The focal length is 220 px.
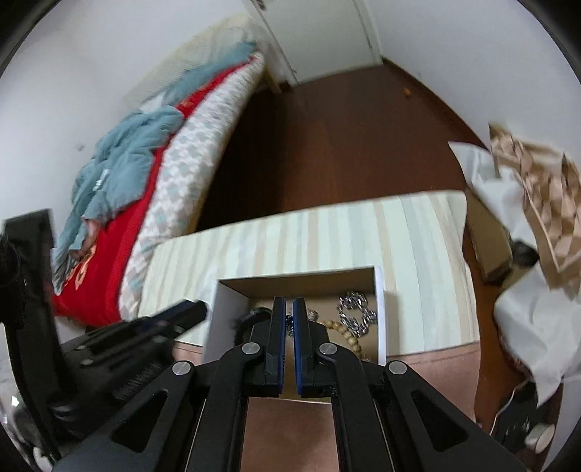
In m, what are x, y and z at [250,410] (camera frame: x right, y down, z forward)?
(-0.048, 0.207, 0.224)

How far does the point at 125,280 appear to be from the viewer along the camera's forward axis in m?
0.40

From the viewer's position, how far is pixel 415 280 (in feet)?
0.75

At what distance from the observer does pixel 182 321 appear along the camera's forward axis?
0.15 m

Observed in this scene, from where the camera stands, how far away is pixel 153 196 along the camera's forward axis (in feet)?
1.79

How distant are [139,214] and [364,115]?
4.132ft

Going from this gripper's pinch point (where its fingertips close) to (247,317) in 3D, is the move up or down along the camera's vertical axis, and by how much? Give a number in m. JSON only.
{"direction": "down", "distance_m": 0.047}

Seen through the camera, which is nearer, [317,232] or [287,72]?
[317,232]

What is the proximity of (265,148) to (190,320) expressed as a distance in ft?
4.34

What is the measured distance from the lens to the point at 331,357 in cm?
6.9

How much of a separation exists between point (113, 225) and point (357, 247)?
0.72 metres

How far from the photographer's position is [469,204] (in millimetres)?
522

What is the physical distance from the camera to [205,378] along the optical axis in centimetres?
6.2

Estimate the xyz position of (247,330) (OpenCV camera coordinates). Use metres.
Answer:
(-0.052, 0.106, 0.266)

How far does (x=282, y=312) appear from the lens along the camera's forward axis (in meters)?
0.10

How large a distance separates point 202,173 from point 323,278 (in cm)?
53.8

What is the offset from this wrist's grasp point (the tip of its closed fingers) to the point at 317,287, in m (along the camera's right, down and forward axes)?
(0.029, 0.008, 0.109)

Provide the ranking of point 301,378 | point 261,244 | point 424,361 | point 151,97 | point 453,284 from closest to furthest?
point 301,378 < point 424,361 < point 453,284 < point 261,244 < point 151,97

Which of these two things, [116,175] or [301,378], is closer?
[301,378]

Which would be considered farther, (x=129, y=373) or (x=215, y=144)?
(x=215, y=144)

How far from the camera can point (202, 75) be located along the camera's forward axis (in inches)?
49.93

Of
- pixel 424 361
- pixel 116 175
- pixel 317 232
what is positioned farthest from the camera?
pixel 116 175

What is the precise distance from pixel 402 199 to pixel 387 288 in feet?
0.43

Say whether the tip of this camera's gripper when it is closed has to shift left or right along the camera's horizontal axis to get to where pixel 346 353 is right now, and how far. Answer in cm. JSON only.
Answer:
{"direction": "right", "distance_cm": 1.9}

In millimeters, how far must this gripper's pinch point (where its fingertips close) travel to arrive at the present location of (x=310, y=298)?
144

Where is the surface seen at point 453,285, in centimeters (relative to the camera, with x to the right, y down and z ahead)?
(19.0, 4.4, 20.4)

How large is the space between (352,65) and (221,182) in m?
1.66
